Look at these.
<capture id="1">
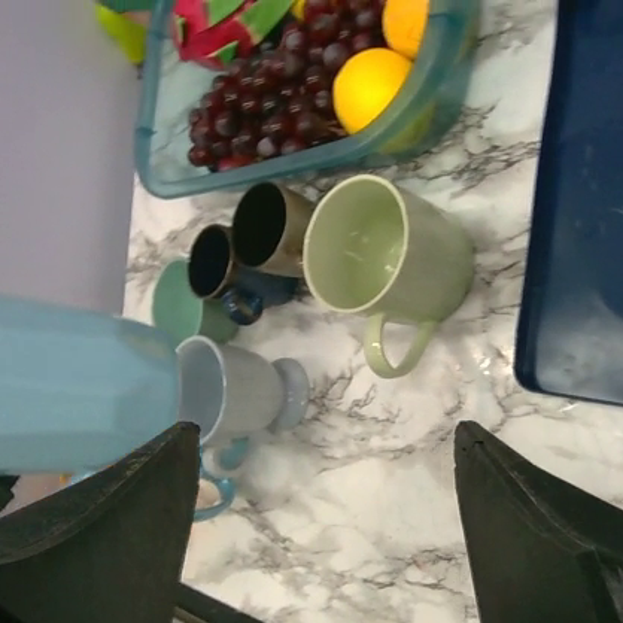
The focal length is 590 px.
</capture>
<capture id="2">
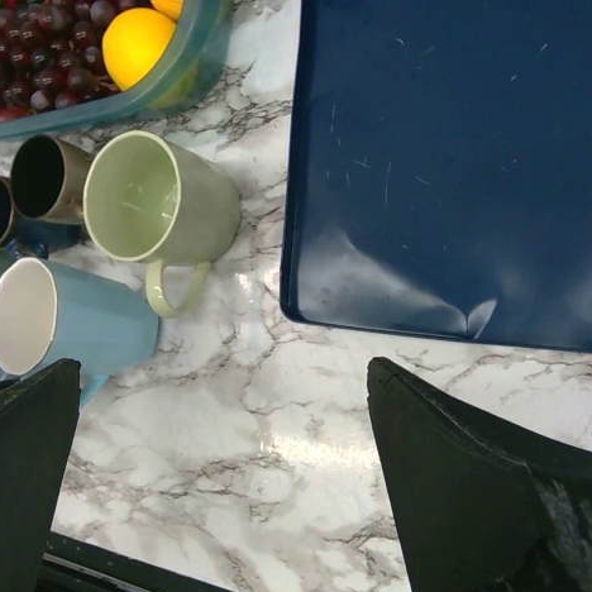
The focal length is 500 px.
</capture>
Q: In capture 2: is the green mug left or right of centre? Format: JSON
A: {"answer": "left"}
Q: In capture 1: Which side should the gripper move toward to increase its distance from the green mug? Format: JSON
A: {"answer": "left"}
